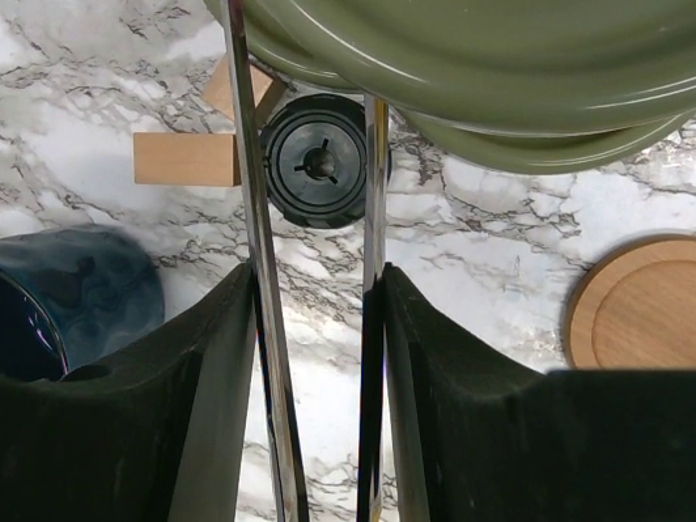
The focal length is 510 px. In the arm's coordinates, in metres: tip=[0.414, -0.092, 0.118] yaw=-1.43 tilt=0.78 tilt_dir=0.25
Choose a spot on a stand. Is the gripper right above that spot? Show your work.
Stand: at (510, 0)
Where the gripper would land: (354, 232)
Gap right in the image ≈ 0.042 m
Gap up in the image ≈ 0.063 m
Image right, in the arm's axes = (cos(yaw), sin(yaw)) = (cos(-1.43), sin(-1.43)) = (0.140, -0.990)
Image up, in the arm's axes = (-sin(yaw), cos(yaw)) = (0.990, 0.140)
Move = gap right × image right + gap up × image up = 0.042 × (0.140, -0.990) + 0.063 × (0.990, 0.140) = (0.068, -0.033) m
Goal = tip + move = (0.414, -0.092) + (0.068, -0.033) = (0.482, -0.125) m
Length of the move = √(0.068² + (-0.033)²) = 0.076 m
Lined up (within 0.02 m)? 0.076 ≥ 0.02, so no
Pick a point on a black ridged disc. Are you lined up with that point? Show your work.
Black ridged disc: at (314, 160)
Where the gripper would land: (354, 232)
Gap right in the image ≈ -0.014 m
Gap up in the image ≈ 0.035 m
Image right, in the arm's axes = (cos(yaw), sin(yaw)) = (cos(-1.43), sin(-1.43)) = (0.140, -0.990)
Image up, in the arm's axes = (-sin(yaw), cos(yaw)) = (0.990, 0.140)
Move = gap right × image right + gap up × image up = -0.014 × (0.140, -0.990) + 0.035 × (0.990, 0.140) = (0.033, 0.019) m
Goal = tip + move = (0.414, -0.092) + (0.033, 0.019) = (0.447, -0.073) m
Length of the move = √(0.033² + 0.019²) = 0.038 m
Lined up (within 0.02 m)? 0.038 ≥ 0.02, so no
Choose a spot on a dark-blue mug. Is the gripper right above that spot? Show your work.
Dark-blue mug: at (39, 300)
Where the gripper would land: (354, 232)
Gap right in the image ≈ -0.106 m
Gap up in the image ≈ -0.014 m
Image right, in the arm's axes = (cos(yaw), sin(yaw)) = (cos(-1.43), sin(-1.43)) = (0.140, -0.990)
Image up, in the arm's axes = (-sin(yaw), cos(yaw)) = (0.990, 0.140)
Move = gap right × image right + gap up × image up = -0.106 × (0.140, -0.990) + (-0.014) × (0.990, 0.140) = (-0.029, 0.103) m
Goal = tip + move = (0.414, -0.092) + (-0.029, 0.103) = (0.385, 0.011) m
Length of the move = √((-0.029)² + 0.103²) = 0.107 m
Lined up (within 0.02 m)? 0.107 ≥ 0.02, so no
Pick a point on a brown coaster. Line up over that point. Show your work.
Brown coaster: at (667, 302)
Where the gripper would land: (354, 232)
Gap right in the image ≈ 0.140 m
Gap up in the image ≈ -0.029 m
Image right, in the arm's axes = (cos(yaw), sin(yaw)) = (cos(-1.43), sin(-1.43)) = (0.140, -0.990)
Image up, in the arm's axes = (-sin(yaw), cos(yaw)) = (0.990, 0.140)
Move = gap right × image right + gap up × image up = 0.140 × (0.140, -0.990) + (-0.029) × (0.990, 0.140) = (-0.009, -0.143) m
Goal = tip + move = (0.414, -0.092) + (-0.009, -0.143) = (0.405, -0.235) m
Length of the move = √((-0.009)² + (-0.143)²) = 0.143 m
Lined up before the move (within 0.02 m)? 0.143 ≥ 0.02, so no
